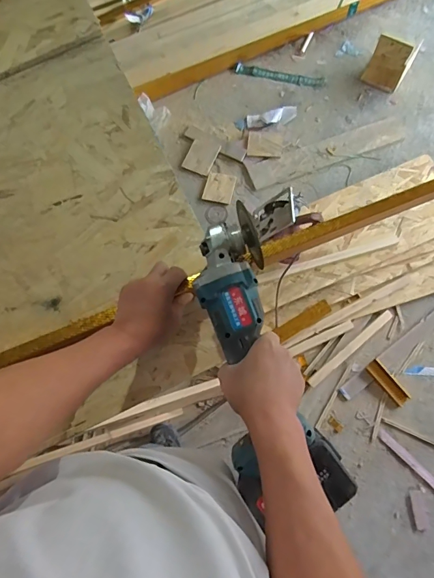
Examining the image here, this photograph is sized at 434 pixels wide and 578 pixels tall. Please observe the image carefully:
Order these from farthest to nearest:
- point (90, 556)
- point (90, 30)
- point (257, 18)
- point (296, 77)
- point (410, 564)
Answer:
point (296, 77)
point (257, 18)
point (410, 564)
point (90, 30)
point (90, 556)

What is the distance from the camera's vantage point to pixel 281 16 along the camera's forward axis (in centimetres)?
153.8

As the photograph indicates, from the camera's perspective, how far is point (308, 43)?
1.691 meters

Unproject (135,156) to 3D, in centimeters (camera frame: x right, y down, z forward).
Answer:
(-13.5, -21.9, 64.5)

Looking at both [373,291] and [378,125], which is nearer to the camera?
[373,291]

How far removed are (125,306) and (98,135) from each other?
0.355 meters

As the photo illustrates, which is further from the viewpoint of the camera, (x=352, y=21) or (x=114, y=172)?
(x=352, y=21)

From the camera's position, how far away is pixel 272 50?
168.4cm

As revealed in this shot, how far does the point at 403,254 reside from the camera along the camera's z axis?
1.360 m

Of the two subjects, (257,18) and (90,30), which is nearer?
(90,30)

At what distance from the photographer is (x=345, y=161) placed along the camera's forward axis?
1.527 meters

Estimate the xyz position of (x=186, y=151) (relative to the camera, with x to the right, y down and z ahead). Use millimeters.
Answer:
(-123, -547, 1549)

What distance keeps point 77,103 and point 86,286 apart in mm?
338

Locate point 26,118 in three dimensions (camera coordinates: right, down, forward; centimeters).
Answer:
(-33.6, -30.0, 68.8)

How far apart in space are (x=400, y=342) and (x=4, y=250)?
1.218 meters

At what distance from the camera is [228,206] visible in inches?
59.69

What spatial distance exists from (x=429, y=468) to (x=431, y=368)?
1.033 ft

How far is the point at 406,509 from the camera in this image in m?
1.194

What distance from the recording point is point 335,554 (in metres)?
0.302

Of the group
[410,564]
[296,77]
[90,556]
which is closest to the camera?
[90,556]

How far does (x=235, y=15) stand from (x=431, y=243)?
3.769 feet

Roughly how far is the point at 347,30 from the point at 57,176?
1.635 metres

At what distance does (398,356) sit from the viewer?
131.6 centimetres
